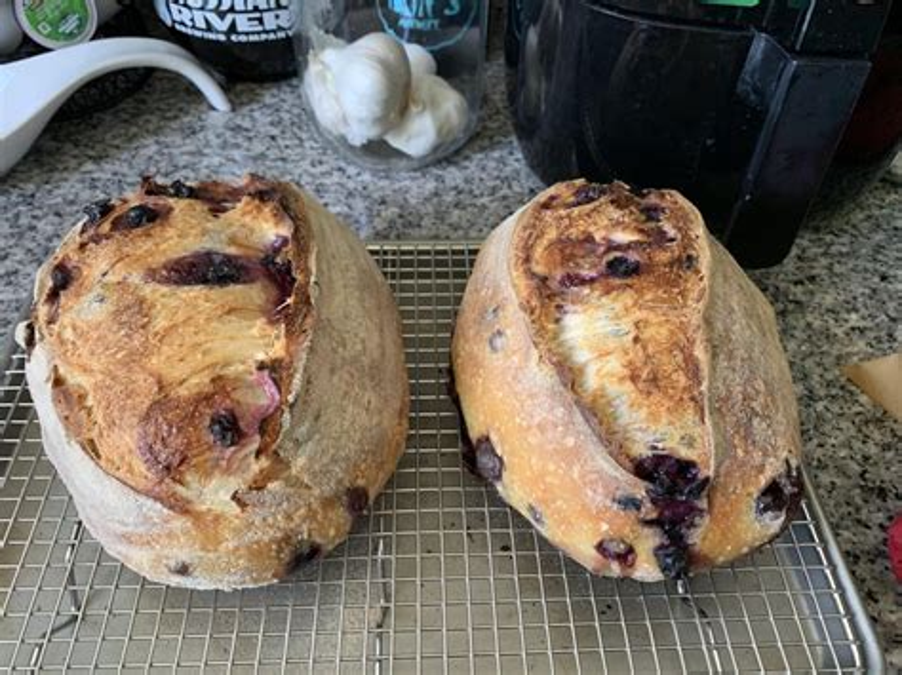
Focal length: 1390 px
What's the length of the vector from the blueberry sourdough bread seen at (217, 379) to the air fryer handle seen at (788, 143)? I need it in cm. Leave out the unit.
32.6
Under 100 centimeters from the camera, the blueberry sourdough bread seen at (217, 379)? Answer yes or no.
Yes.
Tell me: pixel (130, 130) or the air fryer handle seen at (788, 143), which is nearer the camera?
air fryer handle seen at (788, 143)
